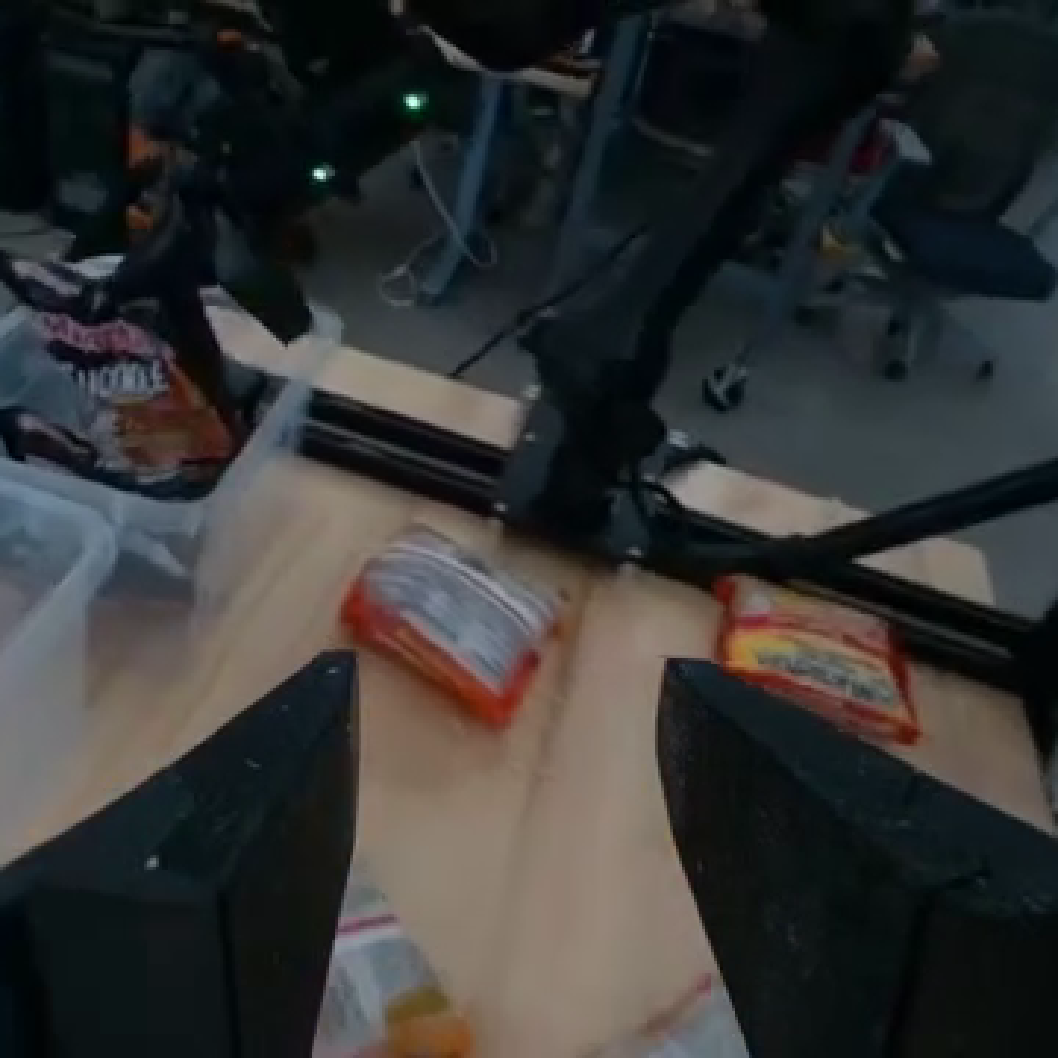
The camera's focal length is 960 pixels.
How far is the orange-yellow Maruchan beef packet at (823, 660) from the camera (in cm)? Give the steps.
Real span ≈ 12.8 cm
Endpoints: (722, 626), (909, 689)
Apparent span = √((909 − 722)² + (689 − 626)²) = 197 px
Depth = focal length × real span ÷ apparent span = 960 × 12.8 ÷ 197 = 62.4 cm
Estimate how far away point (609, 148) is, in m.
2.783
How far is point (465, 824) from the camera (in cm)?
53.4
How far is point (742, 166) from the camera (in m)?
0.607
